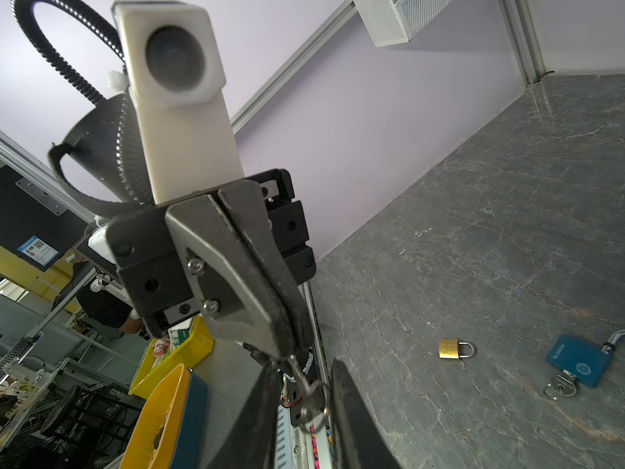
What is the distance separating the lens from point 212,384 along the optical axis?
68.7 cm

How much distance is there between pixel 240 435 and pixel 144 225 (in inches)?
3.64

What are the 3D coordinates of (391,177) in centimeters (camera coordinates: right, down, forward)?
(20.9, -14.3, 70.1)

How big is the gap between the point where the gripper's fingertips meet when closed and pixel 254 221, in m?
0.058

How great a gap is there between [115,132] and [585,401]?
46.0 cm

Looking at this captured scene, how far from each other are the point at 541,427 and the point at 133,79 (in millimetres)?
423

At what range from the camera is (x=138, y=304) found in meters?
0.128

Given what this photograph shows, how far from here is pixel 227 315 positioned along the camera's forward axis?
123 millimetres

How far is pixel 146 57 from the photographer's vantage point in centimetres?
9.3

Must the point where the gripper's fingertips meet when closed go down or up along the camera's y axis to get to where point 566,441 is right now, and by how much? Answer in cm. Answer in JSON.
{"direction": "down", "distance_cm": 13.7}

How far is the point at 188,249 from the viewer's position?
114 mm

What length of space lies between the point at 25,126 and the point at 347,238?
775 mm

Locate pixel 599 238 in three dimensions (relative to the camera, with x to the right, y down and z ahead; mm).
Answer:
(364, 4, 348)

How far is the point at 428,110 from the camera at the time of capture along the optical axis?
0.644 metres

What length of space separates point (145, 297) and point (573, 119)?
0.695m

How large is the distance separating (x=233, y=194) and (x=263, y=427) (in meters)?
0.087

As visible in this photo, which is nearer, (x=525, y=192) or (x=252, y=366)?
(x=525, y=192)

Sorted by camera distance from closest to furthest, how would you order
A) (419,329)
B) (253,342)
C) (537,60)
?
1. (253,342)
2. (419,329)
3. (537,60)

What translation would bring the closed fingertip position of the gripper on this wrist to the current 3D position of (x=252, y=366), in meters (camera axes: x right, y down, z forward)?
(-0.139, 0.245, 0.531)

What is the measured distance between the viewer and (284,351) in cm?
7.7

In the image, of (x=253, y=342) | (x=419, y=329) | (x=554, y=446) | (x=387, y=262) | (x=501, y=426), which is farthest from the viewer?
(x=387, y=262)

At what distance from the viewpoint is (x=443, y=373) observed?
0.368 m

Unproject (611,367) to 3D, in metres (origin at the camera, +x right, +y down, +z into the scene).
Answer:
(0.295, 0.124, 0.275)

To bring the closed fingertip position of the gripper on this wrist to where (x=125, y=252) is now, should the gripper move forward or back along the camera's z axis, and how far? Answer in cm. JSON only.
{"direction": "forward", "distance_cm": 2.2}

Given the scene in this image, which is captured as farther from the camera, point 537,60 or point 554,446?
point 537,60

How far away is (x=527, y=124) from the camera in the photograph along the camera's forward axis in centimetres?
55.0

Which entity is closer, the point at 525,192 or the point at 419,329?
the point at 419,329
